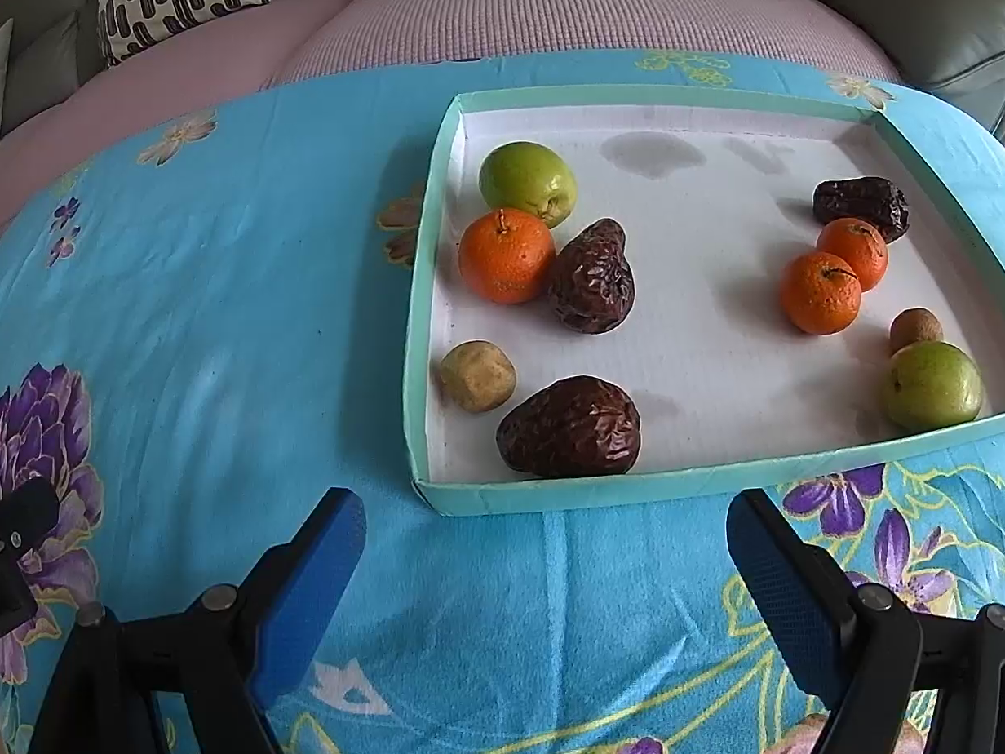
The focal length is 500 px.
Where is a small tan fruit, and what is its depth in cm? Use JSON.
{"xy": [476, 375], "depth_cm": 16.5}
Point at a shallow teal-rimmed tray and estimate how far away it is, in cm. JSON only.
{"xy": [831, 455], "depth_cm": 13.7}
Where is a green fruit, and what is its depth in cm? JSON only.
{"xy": [931, 383], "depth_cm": 14.4}
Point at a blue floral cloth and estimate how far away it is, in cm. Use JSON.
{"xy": [203, 288], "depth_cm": 22.5}
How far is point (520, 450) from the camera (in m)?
0.15
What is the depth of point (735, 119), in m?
0.28
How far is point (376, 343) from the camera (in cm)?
19.9
